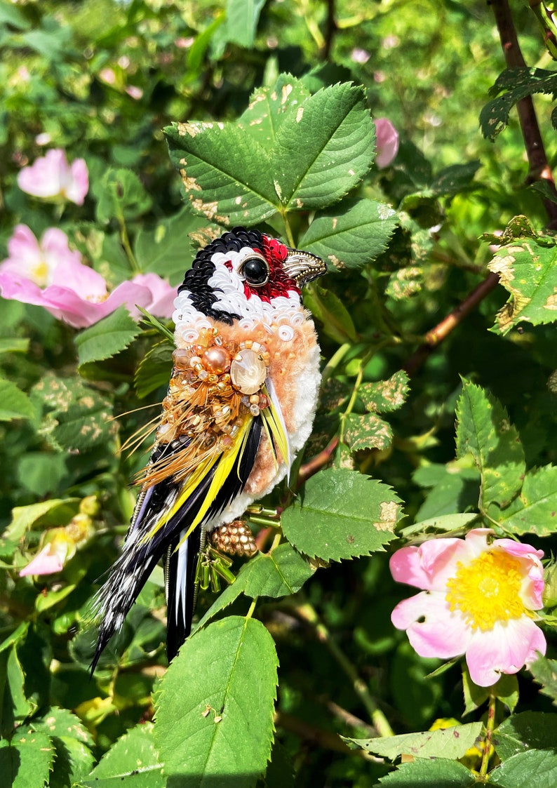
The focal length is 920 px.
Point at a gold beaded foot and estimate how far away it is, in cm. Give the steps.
Position in the image: (233, 538)
Edge pixels: (208, 533), (254, 543)
Size in pixels = √((254 − 208)² + (543 − 533)²) = 47 px
Actual size ≈ 1.2 cm
Distance from the camera = focal length × actual size / size in pixels = 920 × 1.2 / 47 = 23.5 cm
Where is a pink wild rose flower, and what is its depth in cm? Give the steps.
Position in the image: (472, 602)
Edge pixels: (395, 553), (544, 648)
Size in pixels = √((544 − 395)² + (648 − 553)²) = 177 px
Actual size ≈ 4.8 cm
Distance from the camera = focal length × actual size / size in pixels = 920 × 4.8 / 177 = 24.9 cm
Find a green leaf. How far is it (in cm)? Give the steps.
Position in the image: (424, 743)
Edge pixels: (341, 738), (479, 737)
Size in pixels = √((479 − 341)² + (738 − 737)²) = 138 px
Actual size ≈ 3.6 cm
Distance from the camera = focal length × actual size / size in pixels = 920 × 3.6 / 138 = 24.0 cm
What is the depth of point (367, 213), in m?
0.26
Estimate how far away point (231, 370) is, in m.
0.23
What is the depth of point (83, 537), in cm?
29.7
